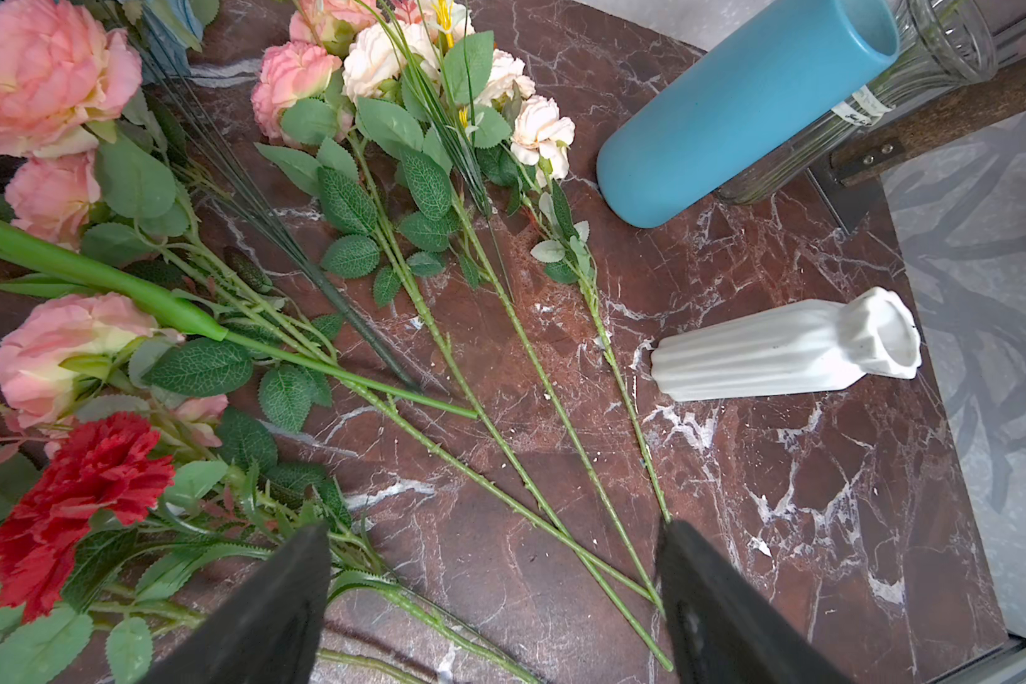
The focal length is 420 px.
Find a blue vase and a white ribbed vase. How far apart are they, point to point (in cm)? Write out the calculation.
Blue vase: at (821, 41), depth ≈ 25.4 cm
White ribbed vase: at (805, 347), depth ≈ 27.8 cm
Offset across the image ≈ 17.5 cm
Depth offset = 27.8 - 25.4 = 2.4 cm
Total distance = sqrt(offset across the image^2 + depth offset^2) = sqrt(17.5^2 + 2.4^2) = 17.7 cm
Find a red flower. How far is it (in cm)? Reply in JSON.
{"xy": [100, 473], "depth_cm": 16.9}
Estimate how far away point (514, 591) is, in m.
0.310
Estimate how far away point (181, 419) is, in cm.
22.7
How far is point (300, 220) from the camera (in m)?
0.313
